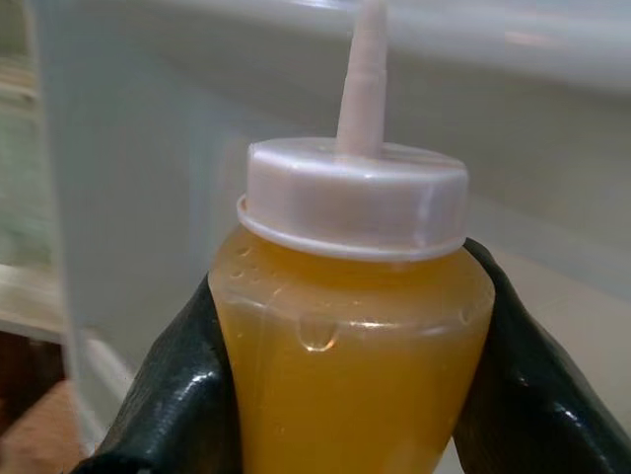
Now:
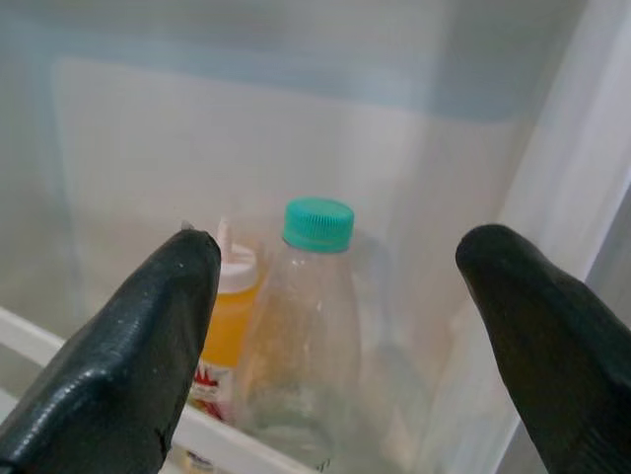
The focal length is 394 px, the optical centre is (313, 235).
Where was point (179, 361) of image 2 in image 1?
on the gripper
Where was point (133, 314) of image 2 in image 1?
on the gripper
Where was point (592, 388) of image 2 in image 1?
on the gripper
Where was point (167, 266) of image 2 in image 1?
on the gripper
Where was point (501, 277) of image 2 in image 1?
on the gripper
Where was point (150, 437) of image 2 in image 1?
on the gripper
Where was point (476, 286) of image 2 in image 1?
on the gripper
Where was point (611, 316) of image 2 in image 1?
on the gripper
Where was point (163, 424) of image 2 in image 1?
on the gripper
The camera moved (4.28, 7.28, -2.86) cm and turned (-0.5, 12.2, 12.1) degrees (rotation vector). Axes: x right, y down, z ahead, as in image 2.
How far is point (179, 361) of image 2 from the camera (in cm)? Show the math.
Same point in image 1: it moves with the camera, so can't triangulate
Estimated depth ≈ 7.1 cm
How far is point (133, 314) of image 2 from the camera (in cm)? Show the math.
Same point in image 1: it moves with the camera, so can't triangulate
Estimated depth ≈ 6.1 cm
